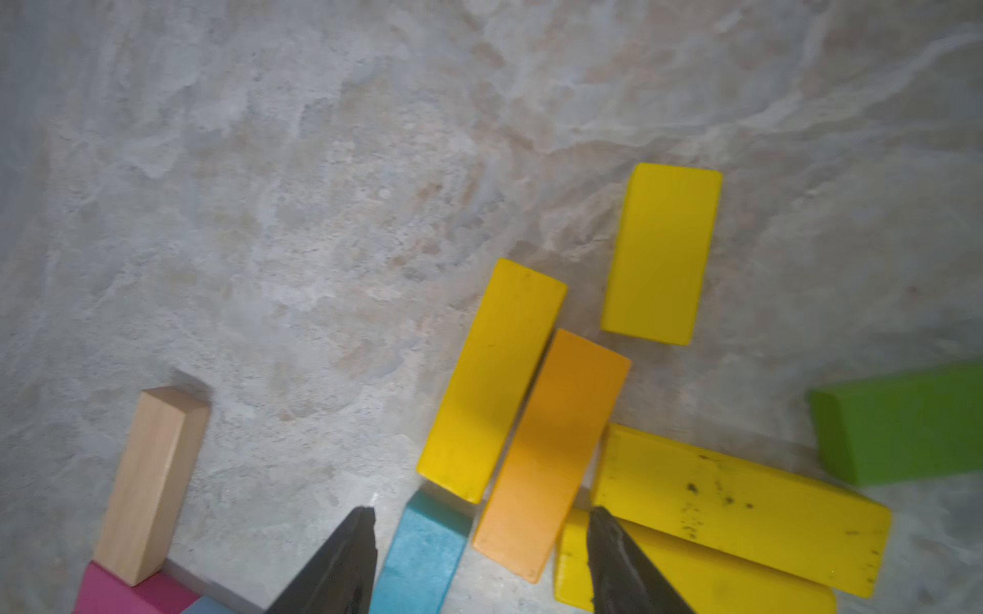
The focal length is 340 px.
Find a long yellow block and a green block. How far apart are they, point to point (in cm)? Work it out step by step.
Long yellow block: at (800, 525), depth ≈ 12.2 cm
Green block: at (878, 412), depth ≈ 11.6 cm
Gap across the image ≈ 4.4 cm
Depth gap = 12.2 - 11.6 = 0.6 cm
Straight-line distance = √(gap across the image² + depth gap²) = √(4.4² + 0.6²) = 4.4 cm
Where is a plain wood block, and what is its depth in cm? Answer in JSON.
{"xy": [172, 416], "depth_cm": 17.2}
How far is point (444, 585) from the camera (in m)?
0.14
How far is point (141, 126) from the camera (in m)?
0.20
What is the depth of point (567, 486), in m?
0.14
